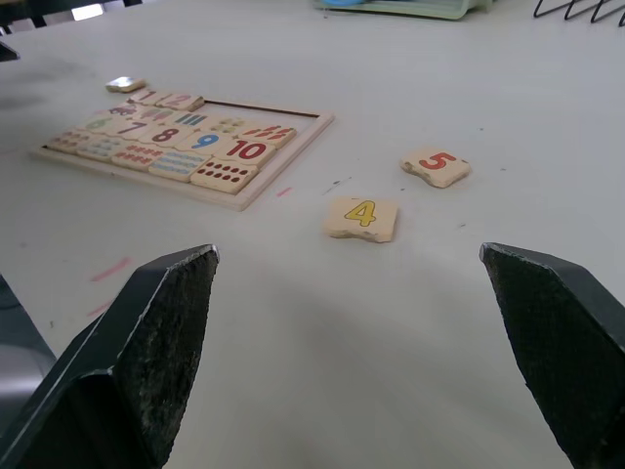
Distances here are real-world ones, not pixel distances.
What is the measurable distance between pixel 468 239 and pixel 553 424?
11.6cm

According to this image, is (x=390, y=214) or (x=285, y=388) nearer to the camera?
(x=285, y=388)

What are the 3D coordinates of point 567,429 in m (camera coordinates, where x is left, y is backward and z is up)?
(-0.047, -0.069, -0.036)

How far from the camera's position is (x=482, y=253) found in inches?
3.79

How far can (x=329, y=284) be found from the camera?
16.7cm

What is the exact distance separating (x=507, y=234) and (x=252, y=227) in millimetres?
127

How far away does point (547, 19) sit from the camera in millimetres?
448

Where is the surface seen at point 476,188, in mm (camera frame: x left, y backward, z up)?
(-91, -211, 25)

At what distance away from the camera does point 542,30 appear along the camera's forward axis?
1.359 ft

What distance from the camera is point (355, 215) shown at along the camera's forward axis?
194 mm

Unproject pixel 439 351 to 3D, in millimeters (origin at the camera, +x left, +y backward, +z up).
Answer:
(-46, -136, -43)

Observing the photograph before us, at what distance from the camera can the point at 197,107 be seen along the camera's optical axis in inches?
13.06

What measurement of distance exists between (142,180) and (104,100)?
7.20 inches

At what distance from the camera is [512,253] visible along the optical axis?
8.6 centimetres

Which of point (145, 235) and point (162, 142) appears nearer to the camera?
point (145, 235)

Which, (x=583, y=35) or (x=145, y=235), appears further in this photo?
(x=583, y=35)

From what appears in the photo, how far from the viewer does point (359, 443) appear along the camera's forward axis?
11.5cm

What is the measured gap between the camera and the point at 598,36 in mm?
384

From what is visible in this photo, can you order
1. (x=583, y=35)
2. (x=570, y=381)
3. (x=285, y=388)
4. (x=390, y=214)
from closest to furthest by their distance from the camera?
(x=570, y=381) < (x=285, y=388) < (x=390, y=214) < (x=583, y=35)

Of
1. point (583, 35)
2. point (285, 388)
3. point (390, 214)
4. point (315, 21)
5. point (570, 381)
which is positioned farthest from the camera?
point (315, 21)

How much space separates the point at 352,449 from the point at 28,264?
0.184 metres

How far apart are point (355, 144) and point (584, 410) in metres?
0.217

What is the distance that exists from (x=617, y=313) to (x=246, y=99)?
32.3 cm
